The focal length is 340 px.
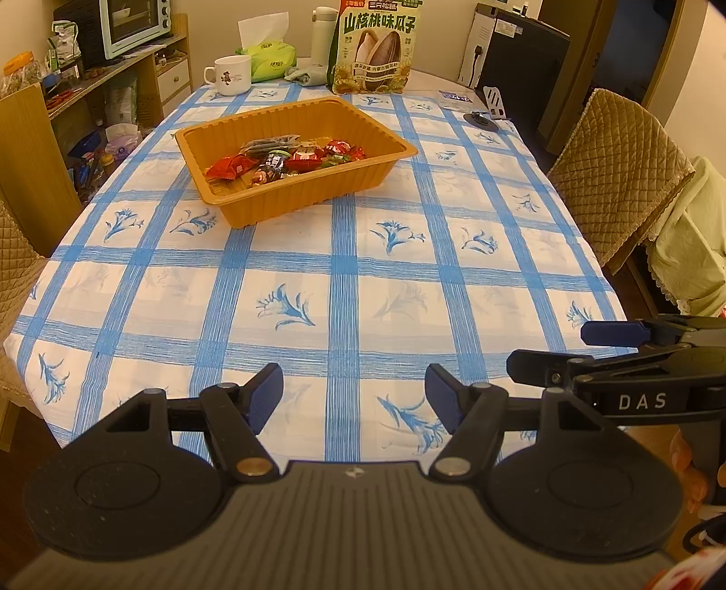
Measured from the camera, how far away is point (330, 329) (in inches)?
12.12

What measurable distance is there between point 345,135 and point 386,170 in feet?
0.408

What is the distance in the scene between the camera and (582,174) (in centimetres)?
84.2

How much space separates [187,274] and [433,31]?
137.1cm

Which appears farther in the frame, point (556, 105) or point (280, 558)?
point (556, 105)

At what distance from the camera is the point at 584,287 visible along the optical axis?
387mm

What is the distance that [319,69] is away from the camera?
0.688 meters

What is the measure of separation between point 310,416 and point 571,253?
1.391 ft

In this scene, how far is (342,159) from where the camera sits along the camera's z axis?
1.517ft

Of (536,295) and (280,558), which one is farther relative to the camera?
(536,295)

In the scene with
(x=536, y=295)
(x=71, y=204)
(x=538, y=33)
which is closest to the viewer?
(x=536, y=295)

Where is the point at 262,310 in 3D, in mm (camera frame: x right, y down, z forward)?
(-87, 22, 311)

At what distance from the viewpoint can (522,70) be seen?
89.7 cm

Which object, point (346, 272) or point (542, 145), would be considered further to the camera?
point (542, 145)

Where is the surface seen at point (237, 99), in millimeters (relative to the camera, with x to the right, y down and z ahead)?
(-252, -406, 621)

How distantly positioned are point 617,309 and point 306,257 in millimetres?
426

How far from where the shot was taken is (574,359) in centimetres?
14.0

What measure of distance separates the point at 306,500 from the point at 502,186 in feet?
1.847

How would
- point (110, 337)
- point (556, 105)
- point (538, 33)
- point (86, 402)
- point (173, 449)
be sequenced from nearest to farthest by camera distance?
point (173, 449), point (86, 402), point (110, 337), point (538, 33), point (556, 105)

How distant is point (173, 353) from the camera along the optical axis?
0.270 m

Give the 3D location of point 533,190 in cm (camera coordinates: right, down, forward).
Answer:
(31.8, -17.1, 52.2)

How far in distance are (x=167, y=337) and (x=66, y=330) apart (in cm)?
13.2

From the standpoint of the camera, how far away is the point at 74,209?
28.23 inches
